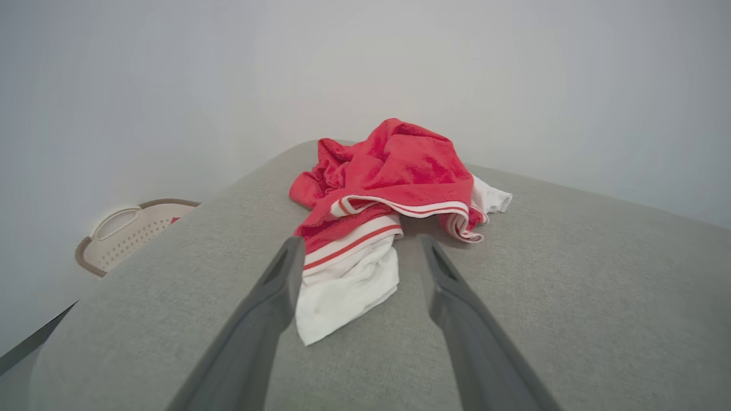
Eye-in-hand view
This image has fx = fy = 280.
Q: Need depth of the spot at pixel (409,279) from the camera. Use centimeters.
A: The spot at pixel (409,279) sits about 23.6 cm away.
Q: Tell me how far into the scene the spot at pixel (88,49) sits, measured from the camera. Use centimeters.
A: Maybe 49.5 cm.
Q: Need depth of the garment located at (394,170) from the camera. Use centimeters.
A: 26.9 cm.
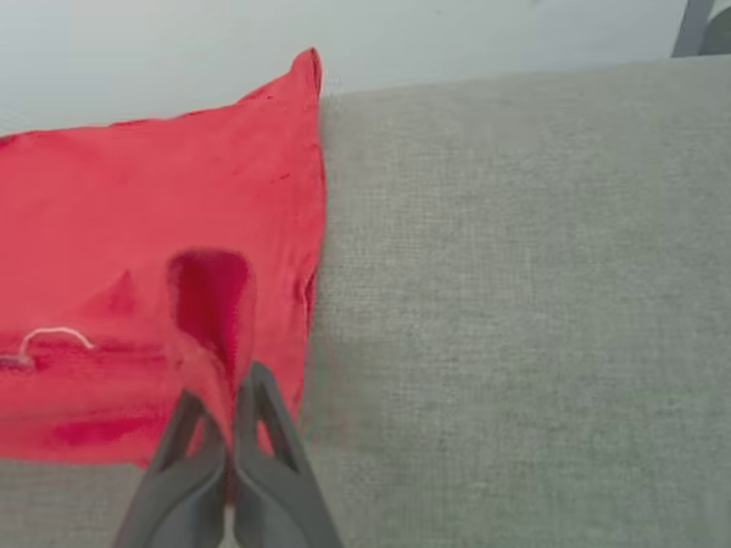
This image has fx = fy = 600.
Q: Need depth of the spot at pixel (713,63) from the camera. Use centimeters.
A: The spot at pixel (713,63) sits about 33.0 cm away.
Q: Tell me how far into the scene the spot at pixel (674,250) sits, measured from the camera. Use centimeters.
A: Maybe 25.1 cm.
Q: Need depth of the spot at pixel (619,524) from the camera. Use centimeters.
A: 19.0 cm.
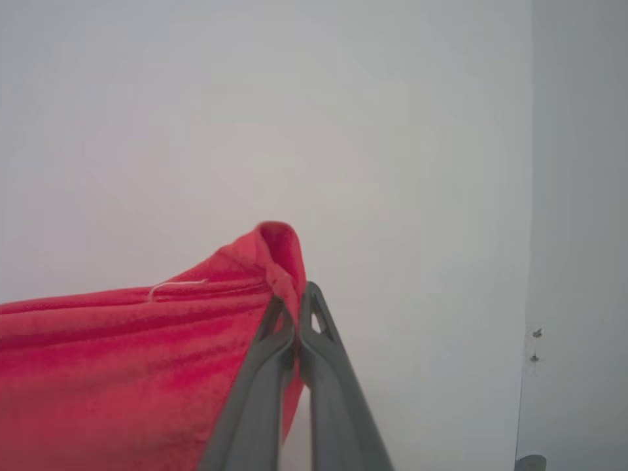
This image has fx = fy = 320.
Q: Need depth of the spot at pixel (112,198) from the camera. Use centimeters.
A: The spot at pixel (112,198) sits about 37.7 cm away.
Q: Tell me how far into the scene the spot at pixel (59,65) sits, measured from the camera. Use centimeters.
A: Maybe 36.0 cm.
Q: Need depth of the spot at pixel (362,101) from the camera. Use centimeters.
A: 39.4 cm.
